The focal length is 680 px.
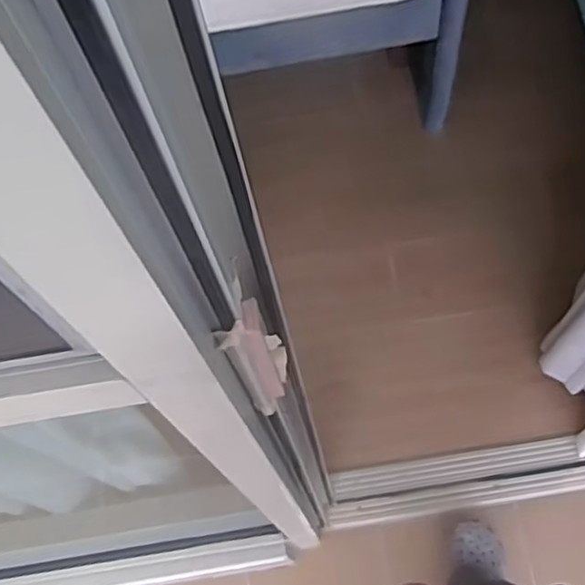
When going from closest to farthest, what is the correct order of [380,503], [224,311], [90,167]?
1. [90,167]
2. [224,311]
3. [380,503]

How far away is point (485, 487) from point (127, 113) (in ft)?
4.29

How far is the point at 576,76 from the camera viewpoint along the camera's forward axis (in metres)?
1.65

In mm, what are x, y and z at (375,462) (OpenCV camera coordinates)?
(185, 375, 1453)

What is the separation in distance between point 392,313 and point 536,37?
842 mm

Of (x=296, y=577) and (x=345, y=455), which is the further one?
(x=345, y=455)

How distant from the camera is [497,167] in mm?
1519

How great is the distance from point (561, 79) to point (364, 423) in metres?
0.93

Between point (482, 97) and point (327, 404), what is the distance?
2.765 ft

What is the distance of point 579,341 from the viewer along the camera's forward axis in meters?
1.27

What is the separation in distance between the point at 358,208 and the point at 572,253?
1.571 feet

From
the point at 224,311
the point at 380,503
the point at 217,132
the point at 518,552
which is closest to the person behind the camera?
the point at 217,132

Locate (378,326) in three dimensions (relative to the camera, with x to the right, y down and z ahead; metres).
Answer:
(0.193, 0.080, 1.505)

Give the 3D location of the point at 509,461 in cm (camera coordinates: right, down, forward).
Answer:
(46.9, 36.2, 139.9)

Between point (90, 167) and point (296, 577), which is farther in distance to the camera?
point (296, 577)

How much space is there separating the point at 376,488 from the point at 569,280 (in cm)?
62.0

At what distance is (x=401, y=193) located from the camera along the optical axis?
1.53 metres

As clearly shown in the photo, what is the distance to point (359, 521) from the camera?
4.501 ft

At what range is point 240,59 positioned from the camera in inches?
54.68

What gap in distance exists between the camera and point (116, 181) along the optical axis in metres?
0.29

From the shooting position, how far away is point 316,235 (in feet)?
4.98

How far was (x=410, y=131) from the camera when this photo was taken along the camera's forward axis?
170.6 cm

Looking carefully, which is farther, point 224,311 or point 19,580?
point 19,580
